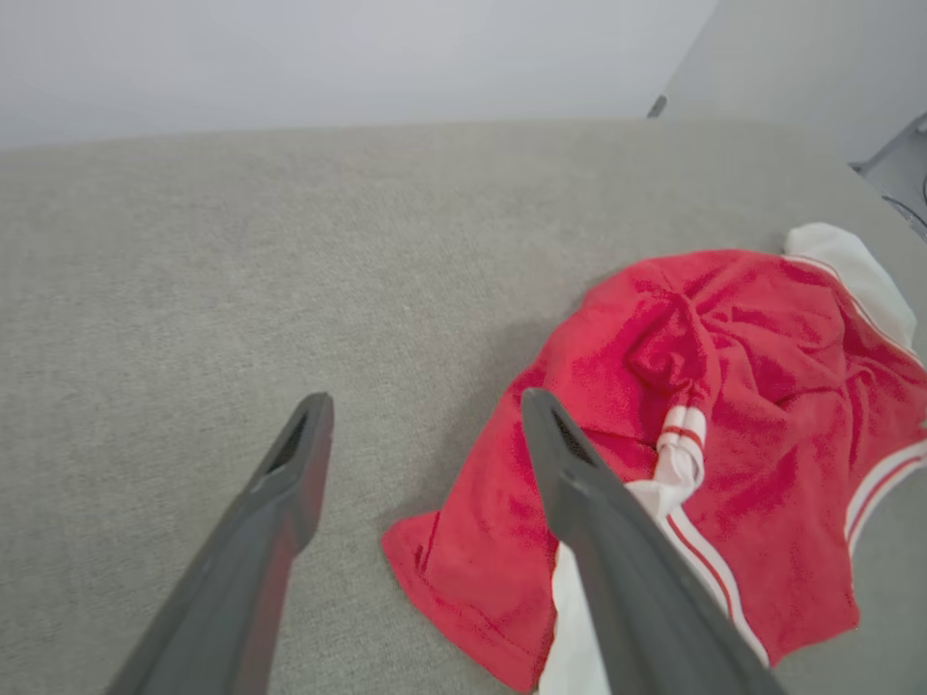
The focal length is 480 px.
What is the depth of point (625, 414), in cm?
24.1
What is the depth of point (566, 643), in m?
0.198
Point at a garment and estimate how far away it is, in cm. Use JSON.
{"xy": [731, 370], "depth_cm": 24.9}
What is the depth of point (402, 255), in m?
0.313
